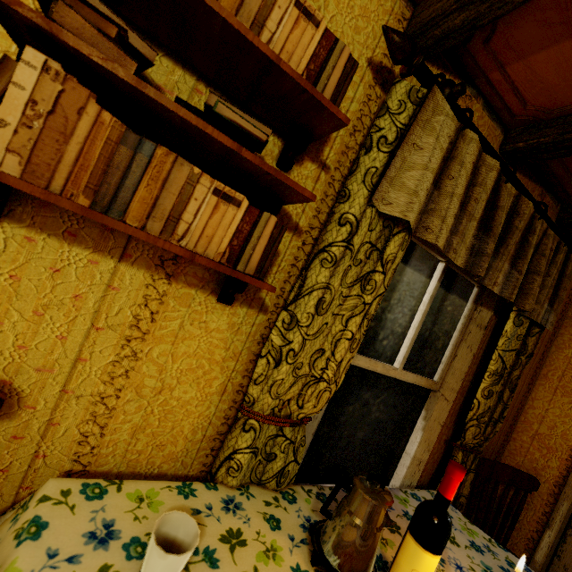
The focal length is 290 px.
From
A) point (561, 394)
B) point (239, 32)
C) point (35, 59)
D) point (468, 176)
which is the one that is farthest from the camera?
point (561, 394)

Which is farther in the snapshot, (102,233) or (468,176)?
(468,176)

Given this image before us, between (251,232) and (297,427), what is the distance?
829 mm

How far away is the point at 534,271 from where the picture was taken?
159cm

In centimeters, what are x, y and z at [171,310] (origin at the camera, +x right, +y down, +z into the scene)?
(-41, 9, 101)

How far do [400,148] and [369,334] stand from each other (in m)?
0.91

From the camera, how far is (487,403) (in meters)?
1.76

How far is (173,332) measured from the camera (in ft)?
3.38

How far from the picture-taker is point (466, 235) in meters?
1.29

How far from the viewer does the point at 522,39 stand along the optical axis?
1140 mm

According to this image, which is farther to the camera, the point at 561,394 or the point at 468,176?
the point at 561,394

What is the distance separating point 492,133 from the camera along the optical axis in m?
1.54

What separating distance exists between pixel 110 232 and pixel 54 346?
1.28ft

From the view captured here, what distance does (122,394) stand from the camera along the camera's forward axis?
100 centimetres

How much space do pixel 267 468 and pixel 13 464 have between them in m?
0.84

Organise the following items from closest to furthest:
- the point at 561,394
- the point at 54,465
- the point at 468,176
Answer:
the point at 54,465
the point at 468,176
the point at 561,394

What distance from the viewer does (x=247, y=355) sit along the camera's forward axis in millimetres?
1176

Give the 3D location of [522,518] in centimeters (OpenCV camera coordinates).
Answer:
(177, 175, 214)

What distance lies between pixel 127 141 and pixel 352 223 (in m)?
0.74

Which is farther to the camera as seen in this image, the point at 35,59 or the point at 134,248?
the point at 134,248

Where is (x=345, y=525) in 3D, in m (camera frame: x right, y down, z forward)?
(0.19, 0.77, 0.92)

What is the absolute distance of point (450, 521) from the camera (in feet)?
2.91

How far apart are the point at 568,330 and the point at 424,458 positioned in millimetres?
1651
